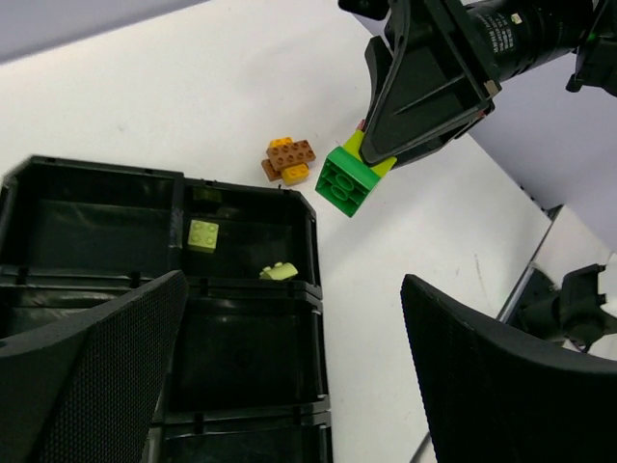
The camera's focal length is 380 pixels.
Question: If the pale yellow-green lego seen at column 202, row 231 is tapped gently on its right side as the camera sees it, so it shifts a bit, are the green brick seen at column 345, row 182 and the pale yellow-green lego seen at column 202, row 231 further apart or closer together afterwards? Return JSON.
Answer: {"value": "further apart"}

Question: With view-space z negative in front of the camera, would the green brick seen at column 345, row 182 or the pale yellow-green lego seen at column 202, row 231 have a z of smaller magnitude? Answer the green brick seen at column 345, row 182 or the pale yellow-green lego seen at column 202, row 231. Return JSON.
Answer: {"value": "the green brick"}

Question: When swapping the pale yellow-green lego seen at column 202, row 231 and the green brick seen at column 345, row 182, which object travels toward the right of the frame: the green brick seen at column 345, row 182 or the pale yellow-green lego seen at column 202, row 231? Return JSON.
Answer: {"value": "the pale yellow-green lego"}

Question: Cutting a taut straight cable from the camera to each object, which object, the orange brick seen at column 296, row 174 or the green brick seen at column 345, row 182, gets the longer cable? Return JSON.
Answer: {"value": "the orange brick"}

